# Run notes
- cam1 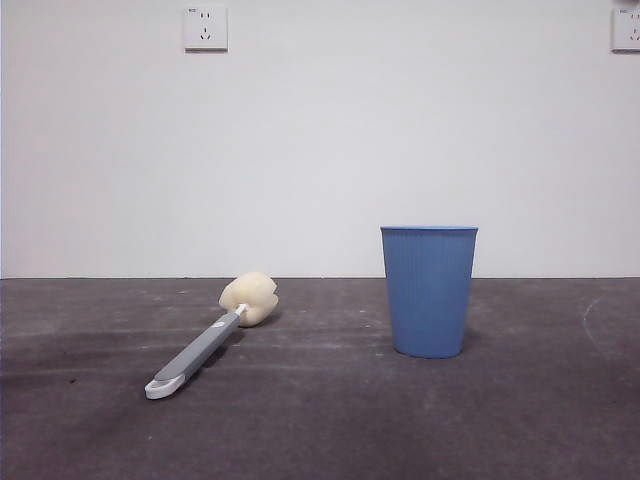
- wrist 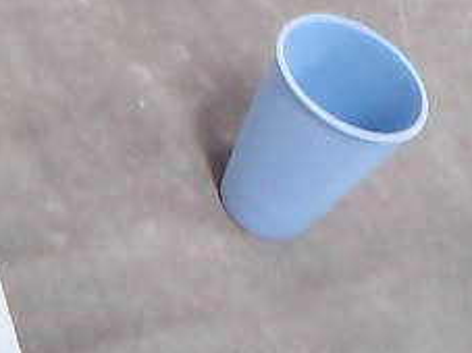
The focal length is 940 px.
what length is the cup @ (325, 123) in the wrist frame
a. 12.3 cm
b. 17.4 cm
a. 12.3 cm
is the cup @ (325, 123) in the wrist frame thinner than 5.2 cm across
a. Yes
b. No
b. No
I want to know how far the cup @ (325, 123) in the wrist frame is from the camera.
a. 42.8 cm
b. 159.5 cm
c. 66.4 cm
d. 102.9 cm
a. 42.8 cm
